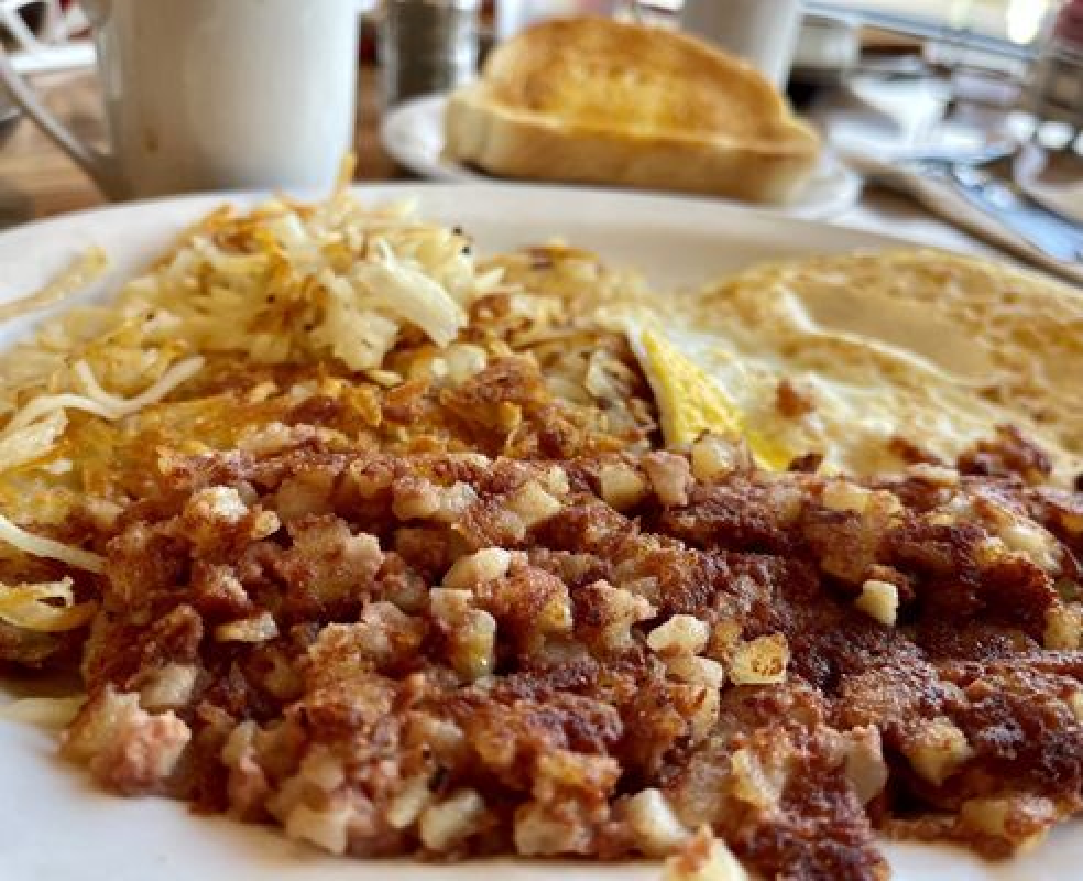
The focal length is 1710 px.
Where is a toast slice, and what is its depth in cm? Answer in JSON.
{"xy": [630, 115], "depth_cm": 57.7}
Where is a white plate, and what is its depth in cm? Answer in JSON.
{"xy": [430, 159], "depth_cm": 55.4}
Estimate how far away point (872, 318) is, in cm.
47.8
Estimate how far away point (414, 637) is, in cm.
34.0
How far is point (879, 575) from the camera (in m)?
0.36
